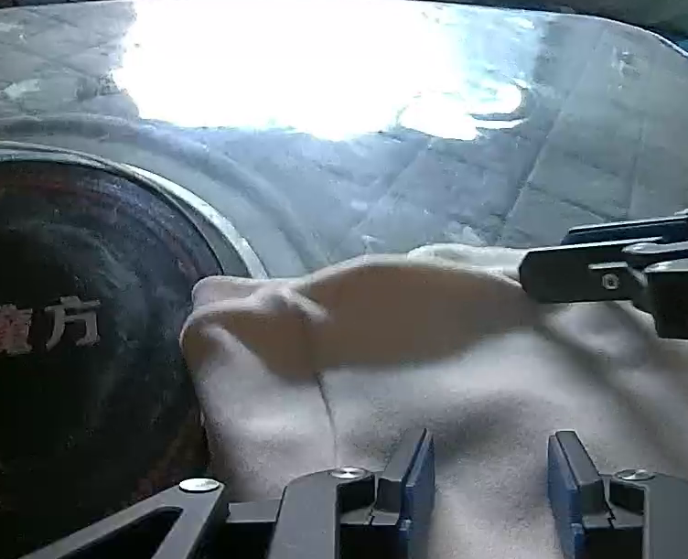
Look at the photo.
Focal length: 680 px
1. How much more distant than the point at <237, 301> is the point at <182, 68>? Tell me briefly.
by 18.9 centimetres
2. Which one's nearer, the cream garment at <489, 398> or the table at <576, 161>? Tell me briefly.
Closer: the cream garment
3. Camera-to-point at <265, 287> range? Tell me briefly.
That's 20.9 centimetres.
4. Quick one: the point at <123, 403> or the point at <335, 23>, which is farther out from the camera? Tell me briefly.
The farther one is the point at <335, 23>.
